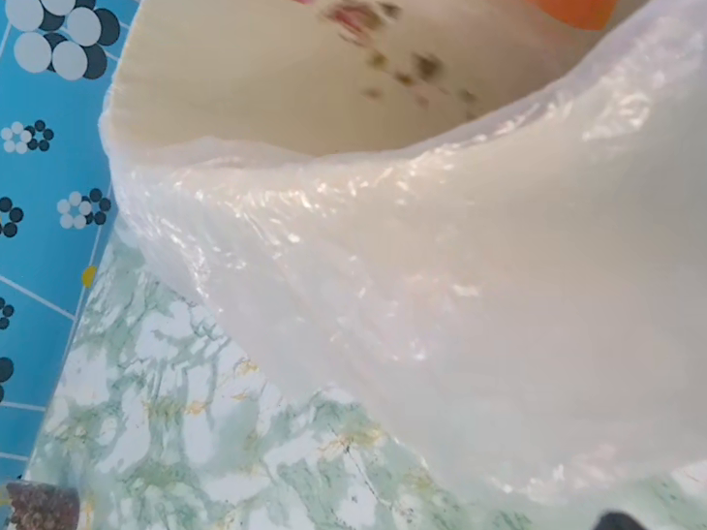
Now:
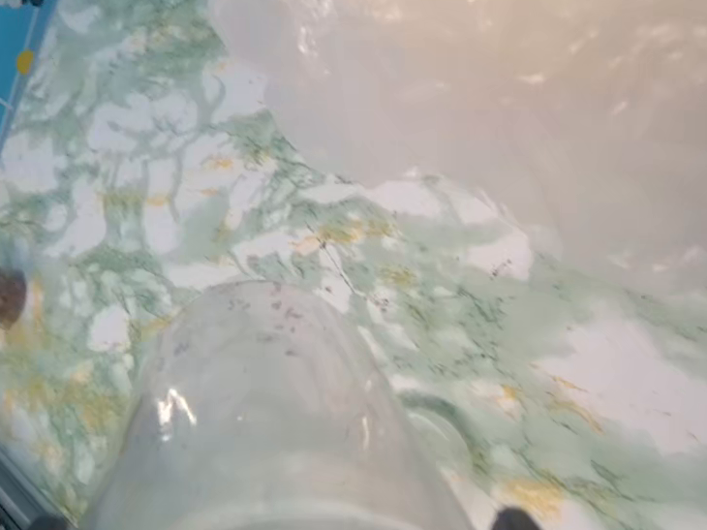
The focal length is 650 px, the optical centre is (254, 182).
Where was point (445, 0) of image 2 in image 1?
[264, 256]
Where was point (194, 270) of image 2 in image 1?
[228, 482]
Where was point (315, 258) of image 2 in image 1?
[340, 463]
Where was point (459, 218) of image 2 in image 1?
hidden
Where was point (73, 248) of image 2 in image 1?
[121, 462]
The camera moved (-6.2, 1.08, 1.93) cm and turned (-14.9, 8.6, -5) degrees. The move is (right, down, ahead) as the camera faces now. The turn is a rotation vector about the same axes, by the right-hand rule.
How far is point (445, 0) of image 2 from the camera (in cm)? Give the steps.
Match in image 1: (264, 256)
Lens distortion: small, but non-square pixels can throw off triangulation
Estimated depth ≈ 13.9 cm
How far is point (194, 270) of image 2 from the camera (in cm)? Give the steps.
Match in image 1: (228, 482)
Lens distortion: small, but non-square pixels can throw off triangulation
Estimated depth ≈ 49.3 cm
